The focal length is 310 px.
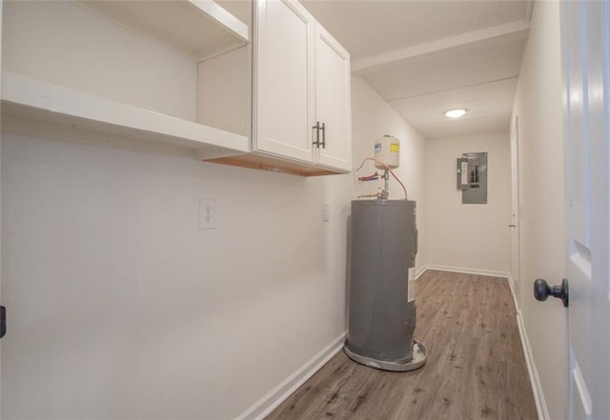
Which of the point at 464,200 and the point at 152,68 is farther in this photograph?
the point at 464,200

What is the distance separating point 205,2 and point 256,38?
254 mm

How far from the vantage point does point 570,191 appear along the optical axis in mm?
691

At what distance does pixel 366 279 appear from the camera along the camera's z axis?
226 cm

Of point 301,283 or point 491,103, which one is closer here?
point 301,283

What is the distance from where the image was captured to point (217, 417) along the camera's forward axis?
1.45 metres

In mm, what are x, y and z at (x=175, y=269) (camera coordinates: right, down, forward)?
(-535, 245, 1266)

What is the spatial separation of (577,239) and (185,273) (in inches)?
50.7

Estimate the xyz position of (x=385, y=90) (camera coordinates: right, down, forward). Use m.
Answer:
(0.84, -1.26, 3.20)

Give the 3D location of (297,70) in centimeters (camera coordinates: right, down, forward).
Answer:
(-3, -69, 150)

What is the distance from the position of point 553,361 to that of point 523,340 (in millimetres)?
1324

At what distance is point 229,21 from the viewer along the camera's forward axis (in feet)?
3.76

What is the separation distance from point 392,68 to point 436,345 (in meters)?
2.34

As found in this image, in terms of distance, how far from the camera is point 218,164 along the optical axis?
146 cm

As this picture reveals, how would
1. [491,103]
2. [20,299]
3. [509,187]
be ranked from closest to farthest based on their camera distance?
1. [20,299]
2. [491,103]
3. [509,187]

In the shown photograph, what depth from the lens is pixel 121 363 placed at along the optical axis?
1.10 metres

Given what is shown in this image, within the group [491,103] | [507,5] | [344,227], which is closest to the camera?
[507,5]

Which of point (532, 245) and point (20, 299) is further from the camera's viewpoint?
point (532, 245)

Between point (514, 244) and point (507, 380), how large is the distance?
2177 millimetres

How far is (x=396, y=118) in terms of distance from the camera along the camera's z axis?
393cm

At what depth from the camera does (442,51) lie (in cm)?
224

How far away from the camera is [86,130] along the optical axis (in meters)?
0.99

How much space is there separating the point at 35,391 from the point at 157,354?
378mm
